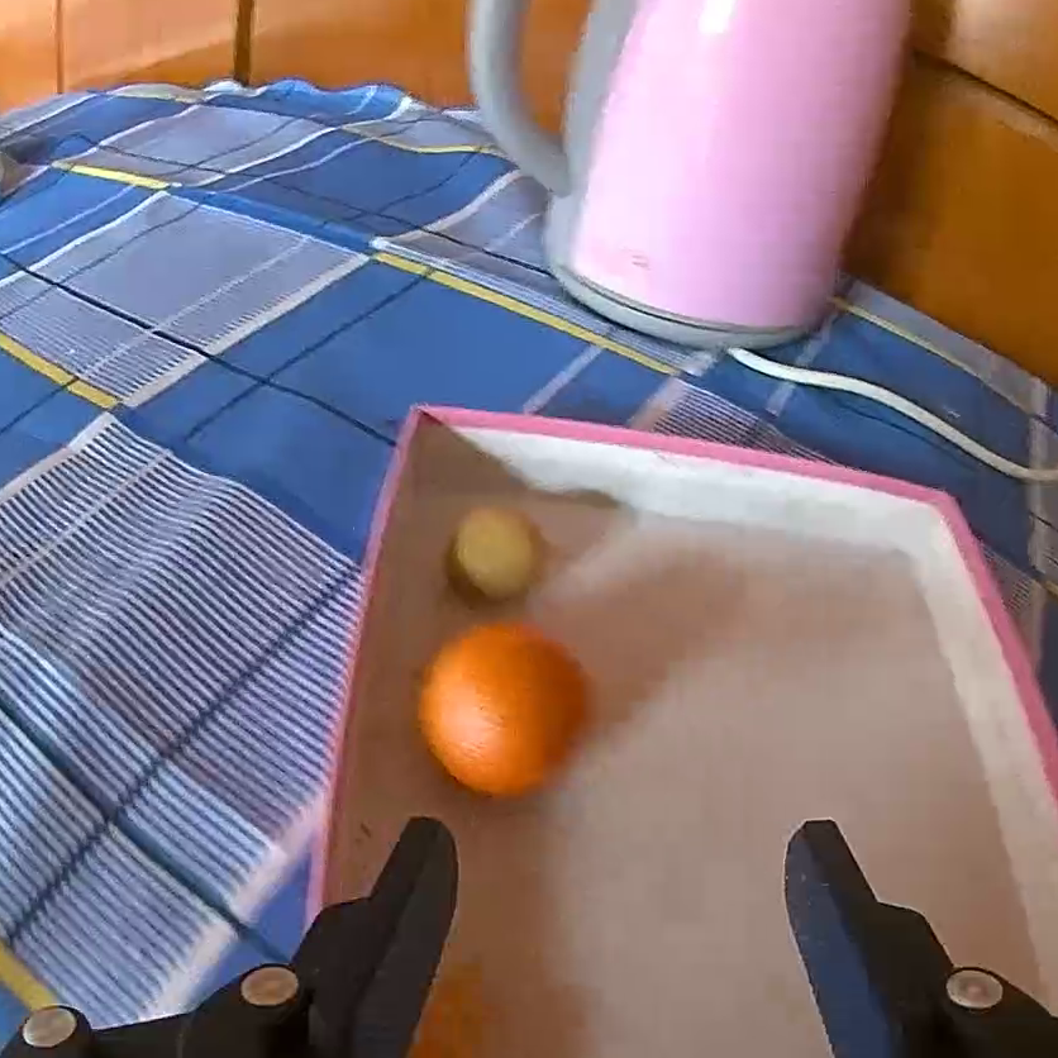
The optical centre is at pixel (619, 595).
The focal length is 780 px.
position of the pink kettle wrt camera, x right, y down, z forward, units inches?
(1.7, -8.1, 9.9)
